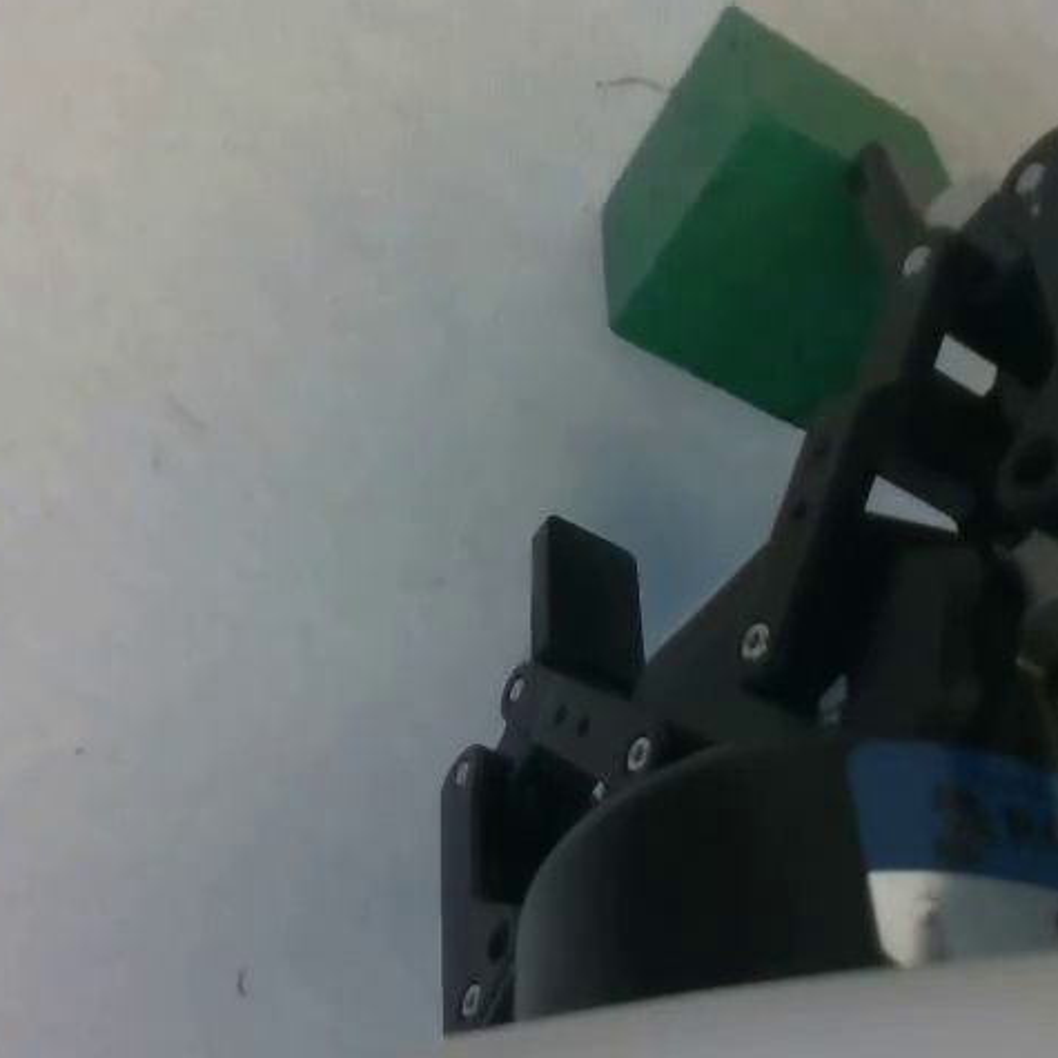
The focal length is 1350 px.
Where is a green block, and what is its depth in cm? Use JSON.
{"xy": [740, 257], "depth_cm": 23.9}
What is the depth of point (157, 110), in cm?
27.7
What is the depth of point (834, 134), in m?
0.233
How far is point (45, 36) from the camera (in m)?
0.267
